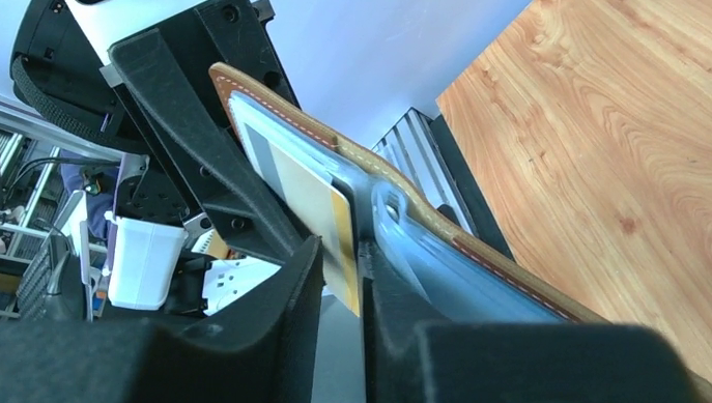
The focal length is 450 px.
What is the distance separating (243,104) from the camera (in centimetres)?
15.0

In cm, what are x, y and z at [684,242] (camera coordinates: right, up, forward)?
(27.6, -3.5, 37.0)

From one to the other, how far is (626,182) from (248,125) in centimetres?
40.1

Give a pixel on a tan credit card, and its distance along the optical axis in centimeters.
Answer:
[318,216], 14.8 centimeters

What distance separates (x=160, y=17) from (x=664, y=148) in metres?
0.43

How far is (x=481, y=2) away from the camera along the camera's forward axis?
61.7 cm

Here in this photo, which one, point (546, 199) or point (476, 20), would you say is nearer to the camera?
point (546, 199)

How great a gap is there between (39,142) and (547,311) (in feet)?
2.40

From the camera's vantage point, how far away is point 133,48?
17.0 cm

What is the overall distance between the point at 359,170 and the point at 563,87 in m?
0.47

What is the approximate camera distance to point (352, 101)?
70.7cm

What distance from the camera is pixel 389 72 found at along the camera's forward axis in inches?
26.74

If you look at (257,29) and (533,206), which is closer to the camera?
(257,29)

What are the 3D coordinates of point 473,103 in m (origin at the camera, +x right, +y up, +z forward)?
(0.166, 0.140, 0.628)

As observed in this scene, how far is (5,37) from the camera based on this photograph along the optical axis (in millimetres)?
539

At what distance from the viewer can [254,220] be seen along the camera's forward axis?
187mm

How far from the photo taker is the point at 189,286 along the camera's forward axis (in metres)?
0.51

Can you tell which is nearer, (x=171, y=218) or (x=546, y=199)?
(x=171, y=218)
